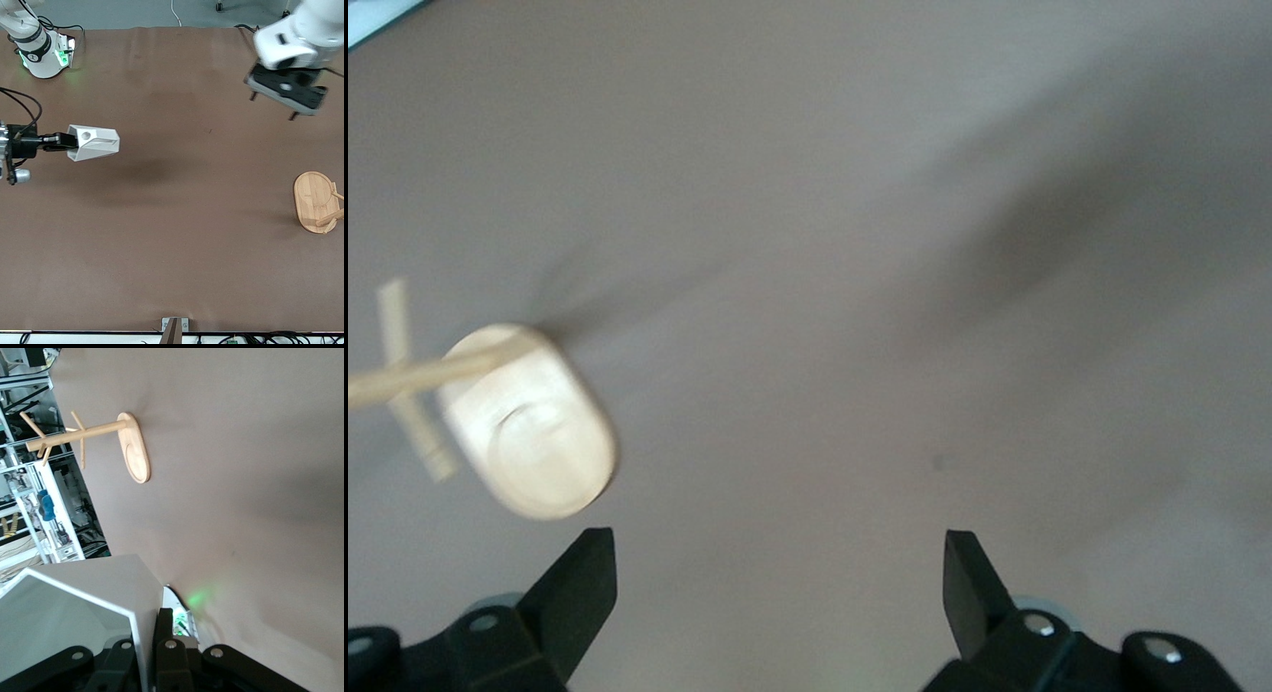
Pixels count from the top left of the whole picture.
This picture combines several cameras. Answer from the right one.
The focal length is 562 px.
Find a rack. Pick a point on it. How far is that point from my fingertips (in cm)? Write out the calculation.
Where the fingertips would meet: pixel (779, 562), depth ~ 16.4 cm
Rack: pixel (529, 441), depth ~ 59.4 cm
Forward = object depth - fingertip depth = 59.4 - 16.4 = 43.0 cm
Right of the fingertips ~ -29.4 cm
Down from the fingertips ~ 3.2 cm
Distance = sqrt(forward**2 + right**2 + down**2) = sqrt(43.0**2 + (-29.4)**2 + 3.2**2) = 52.2 cm
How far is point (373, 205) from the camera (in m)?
0.576
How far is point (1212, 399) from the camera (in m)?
0.619
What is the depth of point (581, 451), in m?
0.598
